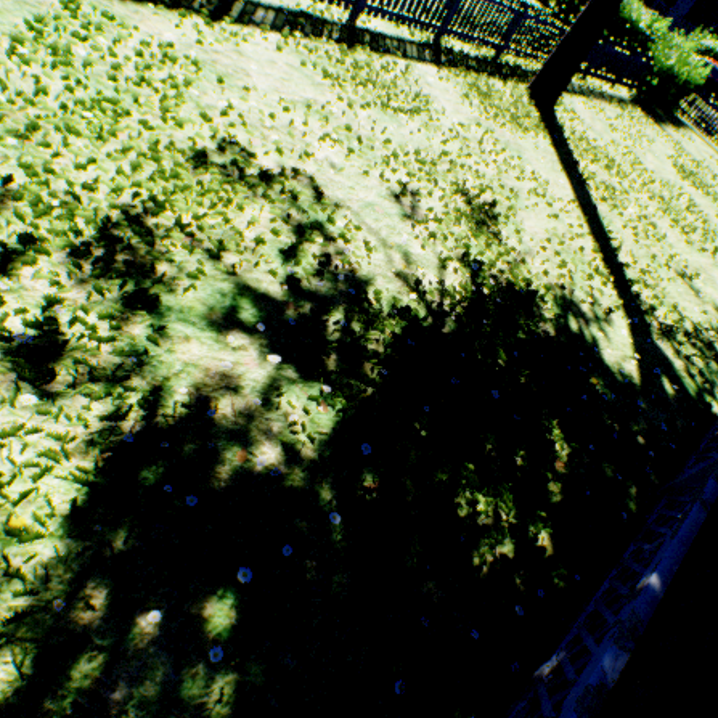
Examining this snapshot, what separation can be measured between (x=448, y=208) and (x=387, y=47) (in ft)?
16.0

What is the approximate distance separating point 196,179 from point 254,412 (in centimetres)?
266

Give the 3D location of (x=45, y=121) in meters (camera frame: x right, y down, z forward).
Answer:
(-2.68, -2.06, 4.81)

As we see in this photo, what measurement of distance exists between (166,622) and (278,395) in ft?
5.45

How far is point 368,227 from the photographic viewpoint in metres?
5.95

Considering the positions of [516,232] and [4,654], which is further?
[516,232]

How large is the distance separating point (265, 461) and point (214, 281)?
172 cm

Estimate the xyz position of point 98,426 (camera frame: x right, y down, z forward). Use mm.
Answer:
(-1590, 419, 3372)

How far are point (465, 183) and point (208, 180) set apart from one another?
3.92 m

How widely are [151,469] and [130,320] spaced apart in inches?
47.2

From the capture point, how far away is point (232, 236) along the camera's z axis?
4923 millimetres

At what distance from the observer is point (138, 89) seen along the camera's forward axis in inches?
226

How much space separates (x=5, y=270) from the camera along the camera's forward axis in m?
3.80

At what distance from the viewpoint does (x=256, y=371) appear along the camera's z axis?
4089mm

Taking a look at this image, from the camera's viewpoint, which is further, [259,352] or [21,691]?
[259,352]

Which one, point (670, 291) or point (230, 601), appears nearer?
point (230, 601)

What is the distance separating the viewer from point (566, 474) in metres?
4.72

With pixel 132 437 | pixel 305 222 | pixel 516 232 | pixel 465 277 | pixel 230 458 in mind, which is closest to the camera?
pixel 132 437

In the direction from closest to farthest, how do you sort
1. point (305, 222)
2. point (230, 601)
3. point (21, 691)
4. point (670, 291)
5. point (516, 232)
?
point (21, 691) → point (230, 601) → point (305, 222) → point (516, 232) → point (670, 291)

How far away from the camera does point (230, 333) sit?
4.22 m

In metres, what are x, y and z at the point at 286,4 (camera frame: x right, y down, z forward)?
(-1.19, -6.09, 9.08)

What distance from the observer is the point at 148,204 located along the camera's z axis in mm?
4743

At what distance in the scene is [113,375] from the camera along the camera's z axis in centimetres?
361
